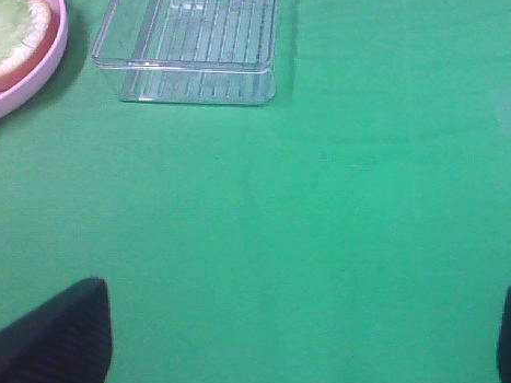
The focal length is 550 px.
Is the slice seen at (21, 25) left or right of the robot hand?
Left, that's it.
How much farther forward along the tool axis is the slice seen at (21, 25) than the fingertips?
14.3 inches from the fingertips.
